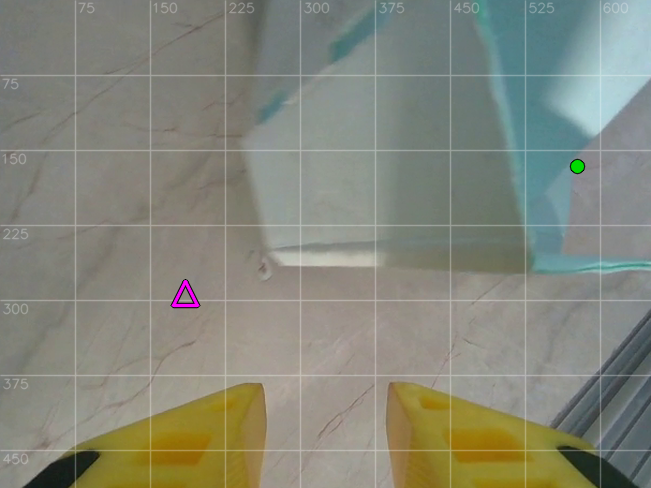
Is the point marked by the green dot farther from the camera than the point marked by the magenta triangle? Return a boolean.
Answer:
true
